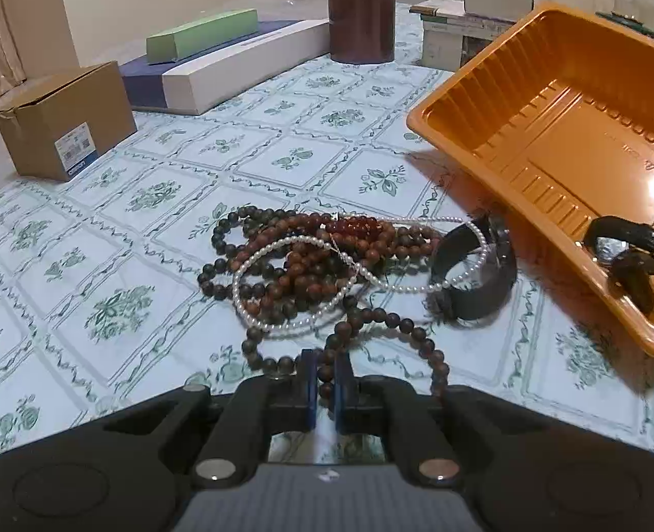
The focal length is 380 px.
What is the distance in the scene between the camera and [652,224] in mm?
197

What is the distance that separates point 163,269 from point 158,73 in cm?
34.1

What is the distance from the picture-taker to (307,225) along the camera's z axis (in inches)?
9.24

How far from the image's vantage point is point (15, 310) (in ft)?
0.693

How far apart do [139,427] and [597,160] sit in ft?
1.114

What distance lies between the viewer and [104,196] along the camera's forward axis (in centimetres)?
31.3

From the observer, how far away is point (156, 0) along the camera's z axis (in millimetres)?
1047

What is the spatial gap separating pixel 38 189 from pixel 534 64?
545mm

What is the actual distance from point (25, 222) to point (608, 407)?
19.08 inches

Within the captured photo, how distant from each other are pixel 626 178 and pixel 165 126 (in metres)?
0.487

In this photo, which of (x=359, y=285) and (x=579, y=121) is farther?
(x=579, y=121)

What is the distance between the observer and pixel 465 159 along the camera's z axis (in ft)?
0.828

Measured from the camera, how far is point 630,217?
21.0 cm

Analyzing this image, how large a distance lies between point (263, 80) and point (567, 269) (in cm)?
47.5

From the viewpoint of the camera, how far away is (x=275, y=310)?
0.653 ft

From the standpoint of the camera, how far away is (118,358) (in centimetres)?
18.5

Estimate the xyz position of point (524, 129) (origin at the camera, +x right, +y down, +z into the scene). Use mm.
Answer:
(181, -125, 299)

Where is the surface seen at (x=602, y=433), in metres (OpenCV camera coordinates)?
(0.135, 0.082, 0.137)

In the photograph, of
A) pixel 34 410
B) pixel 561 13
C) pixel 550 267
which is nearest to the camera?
pixel 34 410

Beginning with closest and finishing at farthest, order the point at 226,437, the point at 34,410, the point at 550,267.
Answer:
the point at 226,437, the point at 34,410, the point at 550,267

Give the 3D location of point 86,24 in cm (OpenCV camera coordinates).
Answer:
(-78.5, -78.8, 86.7)

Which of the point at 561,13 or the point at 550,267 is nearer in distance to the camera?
the point at 550,267
